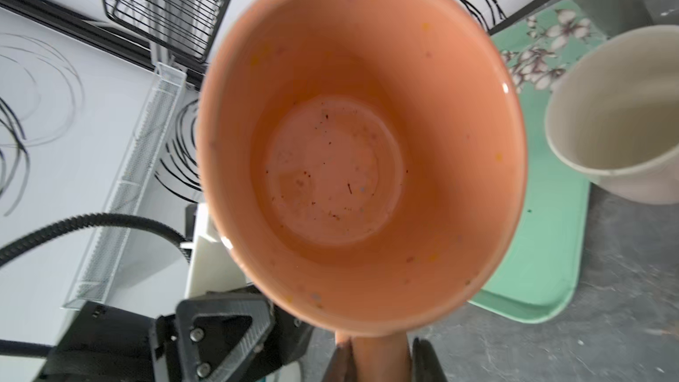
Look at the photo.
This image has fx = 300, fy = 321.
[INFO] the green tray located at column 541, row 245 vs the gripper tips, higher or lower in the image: higher
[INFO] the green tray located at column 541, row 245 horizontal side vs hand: right
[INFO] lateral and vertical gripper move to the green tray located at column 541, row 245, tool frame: 14.4 cm to the right, 7.9 cm down
